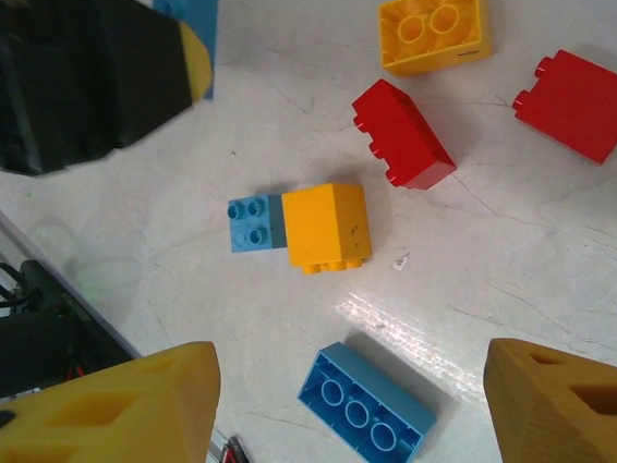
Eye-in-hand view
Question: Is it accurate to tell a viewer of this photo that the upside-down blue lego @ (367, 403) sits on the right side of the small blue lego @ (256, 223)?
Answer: yes

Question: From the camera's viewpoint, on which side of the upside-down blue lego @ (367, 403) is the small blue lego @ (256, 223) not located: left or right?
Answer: right

